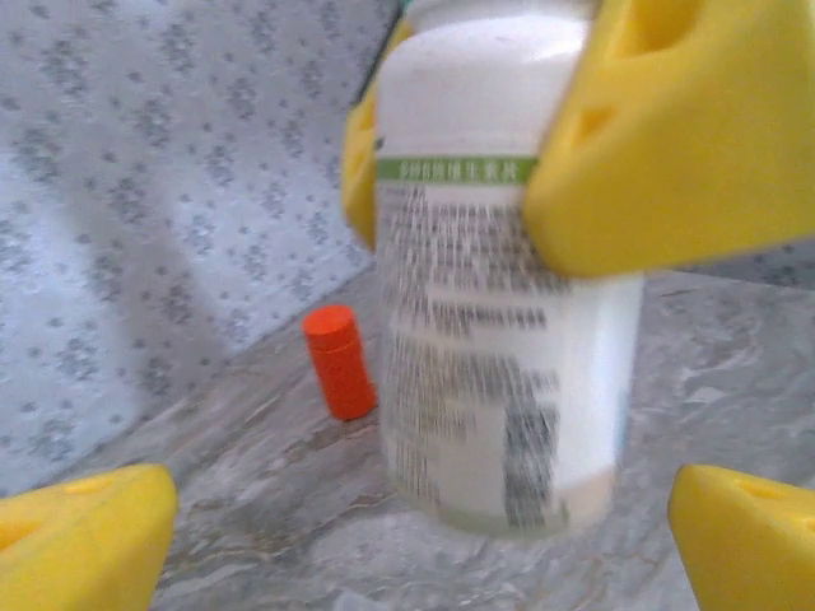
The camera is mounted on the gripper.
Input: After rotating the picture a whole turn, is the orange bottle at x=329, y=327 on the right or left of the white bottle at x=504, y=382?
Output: left
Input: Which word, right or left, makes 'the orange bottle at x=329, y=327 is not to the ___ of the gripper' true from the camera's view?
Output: right
